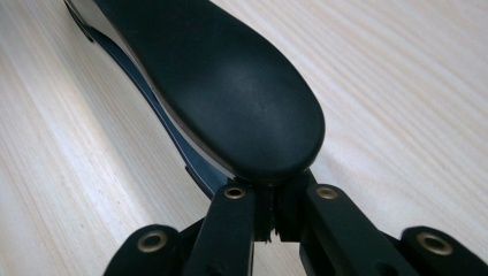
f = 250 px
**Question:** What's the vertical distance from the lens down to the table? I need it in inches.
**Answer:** 6.3

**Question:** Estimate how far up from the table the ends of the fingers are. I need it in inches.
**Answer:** 2.1

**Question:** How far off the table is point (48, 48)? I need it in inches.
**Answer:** 0.0

